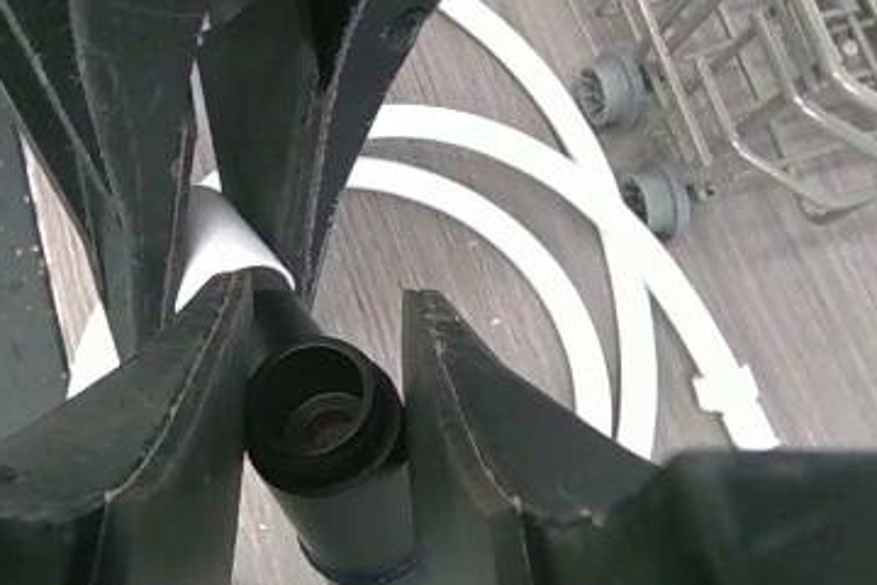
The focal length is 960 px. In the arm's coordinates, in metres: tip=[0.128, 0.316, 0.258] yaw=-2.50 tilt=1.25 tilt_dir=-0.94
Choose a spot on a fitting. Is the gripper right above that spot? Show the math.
Fitting: pixel (339, 449)
Going straight down, the gripper lands at: (323, 313)
Gap right in the picture ~ 0.002 m
Gap up in the picture ~ -0.023 m
Picture right, in the arm's axes = (cos(yaw), sin(yaw)) = (cos(-2.50), sin(-2.50)) = (-0.801, -0.598)
Picture up, in the arm's axes = (-sin(yaw), cos(yaw)) = (0.598, -0.801)
Move = gap right * picture right + gap up * picture up = 0.002 * (-0.801, -0.598) + (-0.023) * (0.598, -0.801) = (-0.015, 0.017) m
Goal = tip + move = (0.128, 0.316) + (-0.015, 0.017) = (0.113, 0.333) m
Distance to move = sqrt((-0.015)**2 + 0.017**2) = 0.023 m
Lined up (within 0.02 m)? 0.023 >= 0.02, so no
